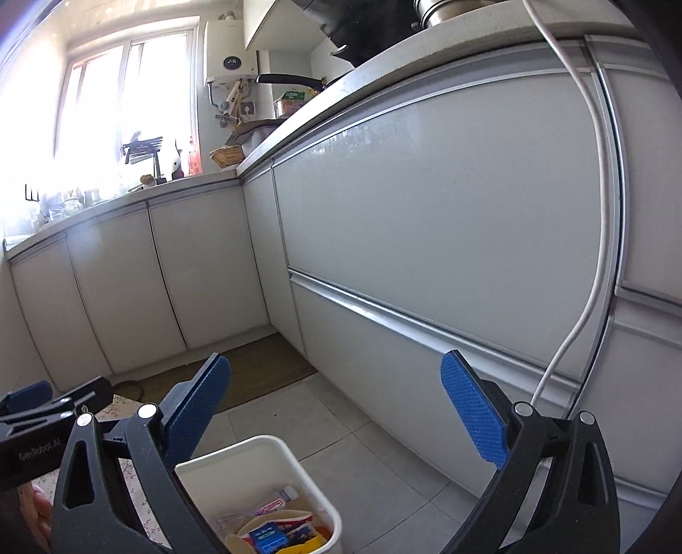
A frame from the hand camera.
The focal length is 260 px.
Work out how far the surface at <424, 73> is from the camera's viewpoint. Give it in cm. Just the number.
22.5

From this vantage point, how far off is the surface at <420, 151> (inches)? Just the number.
10.7

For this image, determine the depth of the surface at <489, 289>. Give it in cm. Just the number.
24.7

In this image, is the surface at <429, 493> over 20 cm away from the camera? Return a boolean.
true

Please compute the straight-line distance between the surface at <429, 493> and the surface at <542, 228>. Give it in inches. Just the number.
21.6

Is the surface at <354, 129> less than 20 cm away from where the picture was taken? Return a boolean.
false

